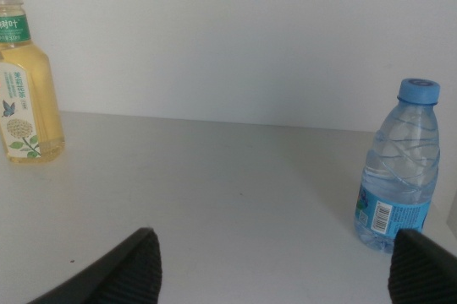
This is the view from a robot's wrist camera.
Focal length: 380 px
The Euclidean distance from the gripper fingertips to the pale-yellow tea bottle at (22, 93) is 434mm.
